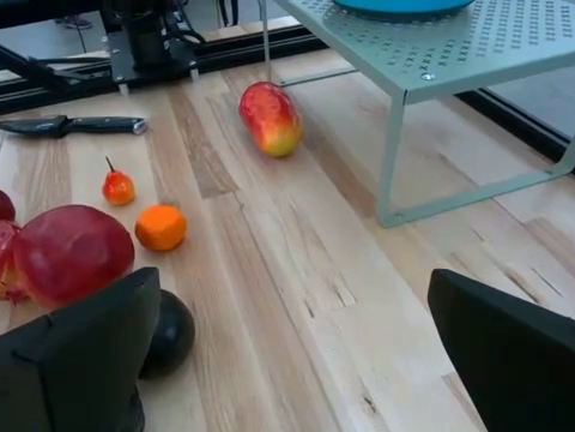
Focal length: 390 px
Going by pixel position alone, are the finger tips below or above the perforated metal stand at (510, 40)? below
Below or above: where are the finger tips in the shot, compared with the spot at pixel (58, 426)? above
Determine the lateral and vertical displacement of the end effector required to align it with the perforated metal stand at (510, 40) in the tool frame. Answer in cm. right 18.4, up 8.0
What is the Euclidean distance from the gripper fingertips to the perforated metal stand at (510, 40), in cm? 30.9
